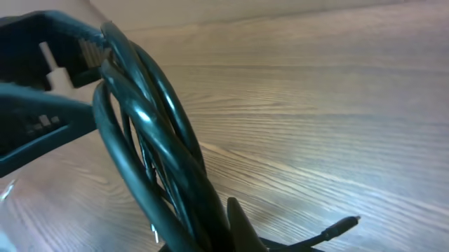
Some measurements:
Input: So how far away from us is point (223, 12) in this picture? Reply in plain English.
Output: The z-distance from the camera to point (223, 12) is 65.2 centimeters.
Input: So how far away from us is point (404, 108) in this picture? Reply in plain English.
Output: The z-distance from the camera to point (404, 108) is 35.9 centimeters.
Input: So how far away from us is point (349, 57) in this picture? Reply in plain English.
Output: The z-distance from the camera to point (349, 57) is 44.0 centimeters.
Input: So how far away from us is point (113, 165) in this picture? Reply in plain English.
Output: The z-distance from the camera to point (113, 165) is 60.5 centimeters.
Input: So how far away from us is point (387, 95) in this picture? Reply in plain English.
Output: The z-distance from the camera to point (387, 95) is 38.0 centimeters.
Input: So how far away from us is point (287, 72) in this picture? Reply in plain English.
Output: The z-distance from the camera to point (287, 72) is 49.0 centimeters.
